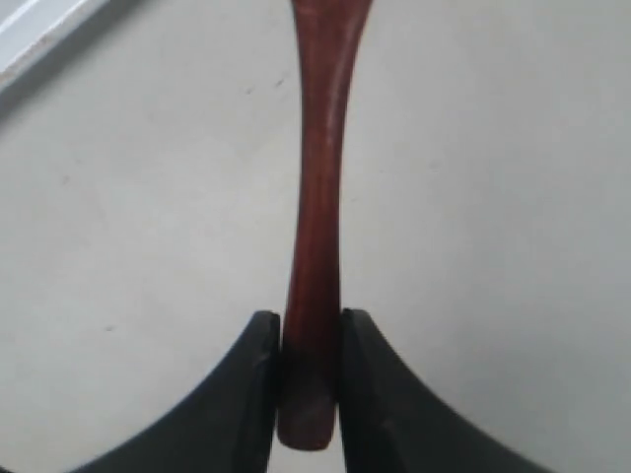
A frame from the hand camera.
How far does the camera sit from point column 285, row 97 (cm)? about 22.8 cm
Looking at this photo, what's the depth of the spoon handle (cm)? about 10.0 cm
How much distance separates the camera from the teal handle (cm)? not in view
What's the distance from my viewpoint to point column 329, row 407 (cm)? about 10.9 cm
